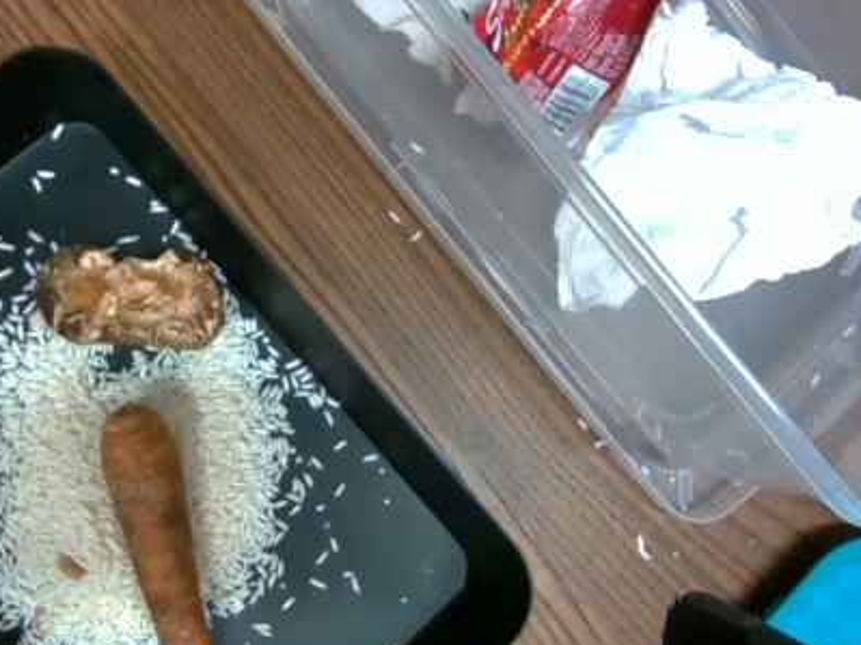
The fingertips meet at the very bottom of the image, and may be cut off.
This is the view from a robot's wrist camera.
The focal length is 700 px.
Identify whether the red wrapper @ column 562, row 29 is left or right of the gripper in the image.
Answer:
Right, no doubt.
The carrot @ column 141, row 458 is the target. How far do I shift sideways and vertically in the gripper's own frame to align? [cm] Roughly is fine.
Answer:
You'd move 7 cm left and 6 cm down.
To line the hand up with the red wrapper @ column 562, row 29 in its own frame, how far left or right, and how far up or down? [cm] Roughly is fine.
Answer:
You'd move 9 cm right and 7 cm up.
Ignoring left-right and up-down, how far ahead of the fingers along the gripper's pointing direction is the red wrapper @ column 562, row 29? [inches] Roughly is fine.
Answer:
Still 10 in.
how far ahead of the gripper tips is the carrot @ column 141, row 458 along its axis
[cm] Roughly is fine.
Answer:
13 cm forward.
